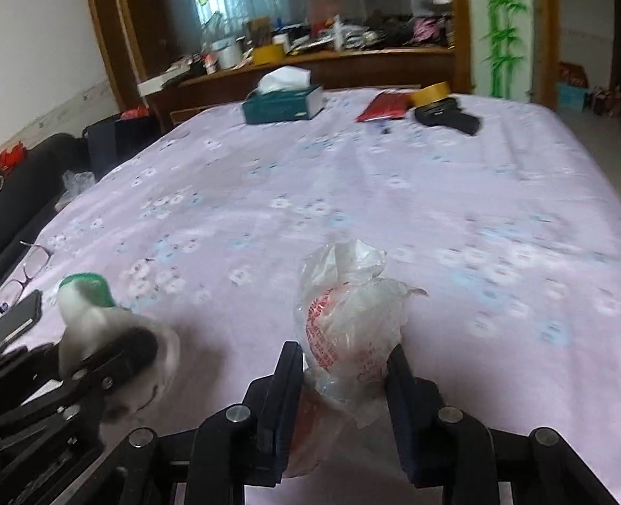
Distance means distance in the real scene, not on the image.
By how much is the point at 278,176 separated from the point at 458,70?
66.5 cm

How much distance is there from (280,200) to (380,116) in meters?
0.268

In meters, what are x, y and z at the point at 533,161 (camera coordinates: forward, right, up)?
(0.342, 0.287, 0.124)

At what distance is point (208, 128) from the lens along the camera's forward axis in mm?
680

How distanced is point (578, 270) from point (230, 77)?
41.95 inches

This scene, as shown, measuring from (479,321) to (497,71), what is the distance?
0.956 m

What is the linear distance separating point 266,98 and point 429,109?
0.999 feet

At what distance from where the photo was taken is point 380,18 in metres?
0.775

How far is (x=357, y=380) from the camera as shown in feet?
0.312

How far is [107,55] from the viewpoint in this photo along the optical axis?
43.77 inches

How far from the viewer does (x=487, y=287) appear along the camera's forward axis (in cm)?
21.4

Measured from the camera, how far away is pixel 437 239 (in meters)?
0.264

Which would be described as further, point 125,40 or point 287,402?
point 125,40

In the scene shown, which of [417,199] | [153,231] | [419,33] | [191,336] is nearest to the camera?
[191,336]

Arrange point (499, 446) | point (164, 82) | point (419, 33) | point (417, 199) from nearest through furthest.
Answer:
point (499, 446) < point (417, 199) < point (419, 33) < point (164, 82)

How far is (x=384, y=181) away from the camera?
354 mm

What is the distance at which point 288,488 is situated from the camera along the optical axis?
139 millimetres

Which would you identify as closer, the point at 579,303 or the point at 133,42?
the point at 579,303

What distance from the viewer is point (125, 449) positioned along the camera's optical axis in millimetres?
58

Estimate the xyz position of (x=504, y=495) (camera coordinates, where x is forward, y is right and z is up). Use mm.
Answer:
(91, 80, -103)

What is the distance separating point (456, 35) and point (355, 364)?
2.968ft

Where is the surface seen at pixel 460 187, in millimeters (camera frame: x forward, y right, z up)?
(320, 159, 72)

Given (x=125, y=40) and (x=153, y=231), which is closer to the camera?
(x=153, y=231)
